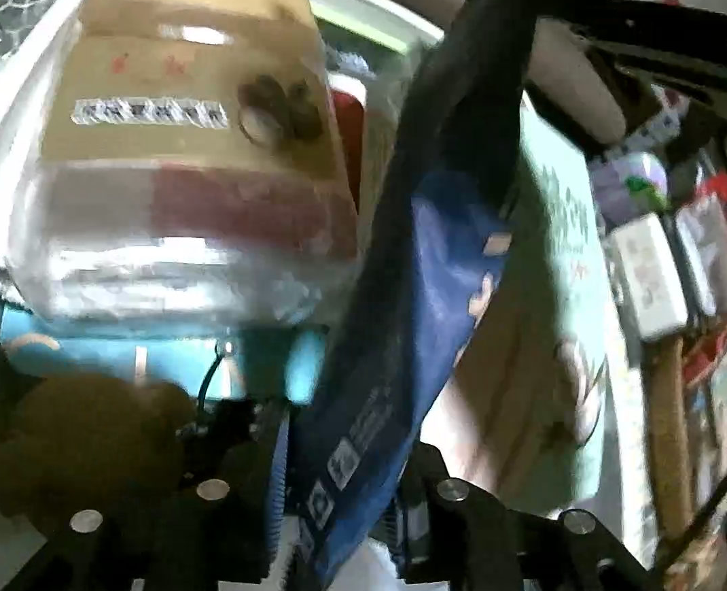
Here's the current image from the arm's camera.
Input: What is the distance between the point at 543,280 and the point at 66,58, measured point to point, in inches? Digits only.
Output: 7.3
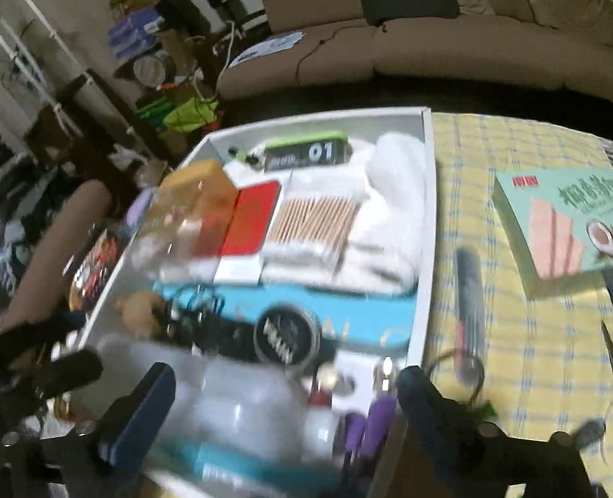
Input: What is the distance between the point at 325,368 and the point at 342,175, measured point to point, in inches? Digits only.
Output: 7.5
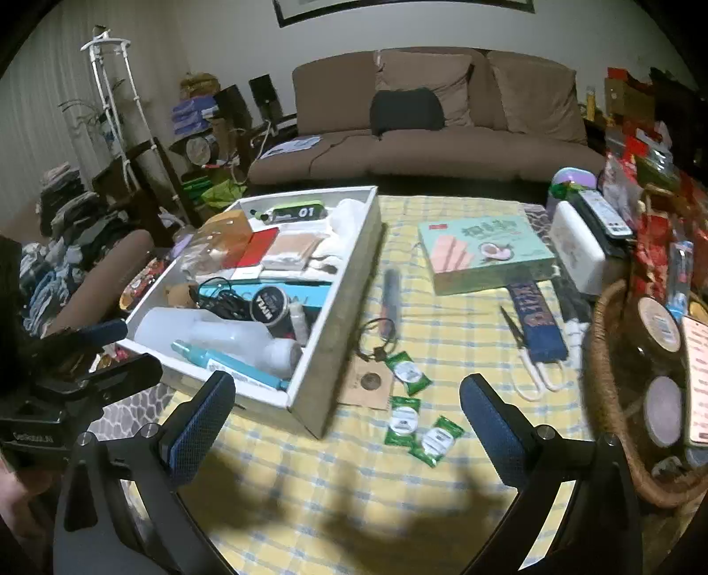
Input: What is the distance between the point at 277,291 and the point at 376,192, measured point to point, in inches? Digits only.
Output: 9.6
